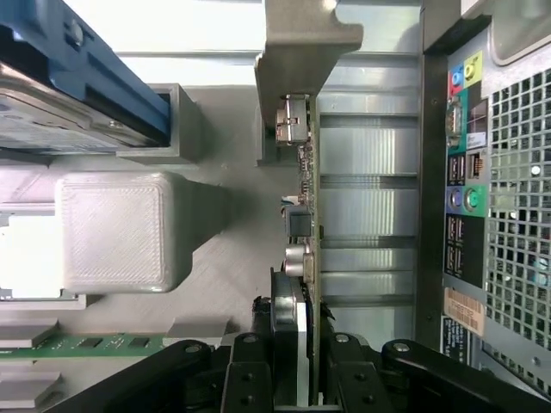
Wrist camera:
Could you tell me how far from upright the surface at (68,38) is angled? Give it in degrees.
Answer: 4
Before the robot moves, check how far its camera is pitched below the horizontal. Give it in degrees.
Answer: 86
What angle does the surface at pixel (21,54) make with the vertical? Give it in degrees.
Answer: 6
